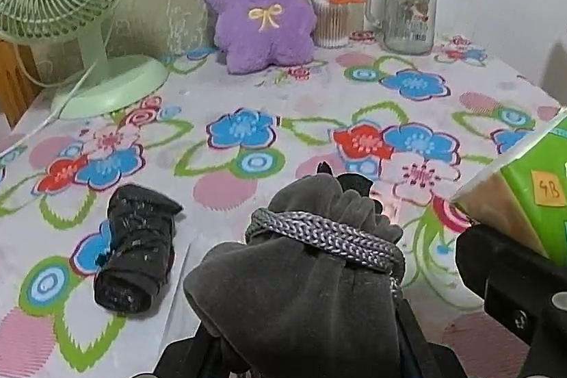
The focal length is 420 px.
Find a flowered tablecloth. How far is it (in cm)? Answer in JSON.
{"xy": [232, 143], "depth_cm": 39.5}
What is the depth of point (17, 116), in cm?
56.2
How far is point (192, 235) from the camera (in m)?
0.30
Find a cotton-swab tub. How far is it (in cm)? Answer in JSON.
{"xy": [331, 18], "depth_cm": 56.8}
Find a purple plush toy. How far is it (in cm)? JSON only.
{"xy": [258, 2], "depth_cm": 49.8}
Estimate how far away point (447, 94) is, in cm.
46.0
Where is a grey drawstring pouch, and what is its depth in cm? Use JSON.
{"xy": [308, 301], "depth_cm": 8.8}
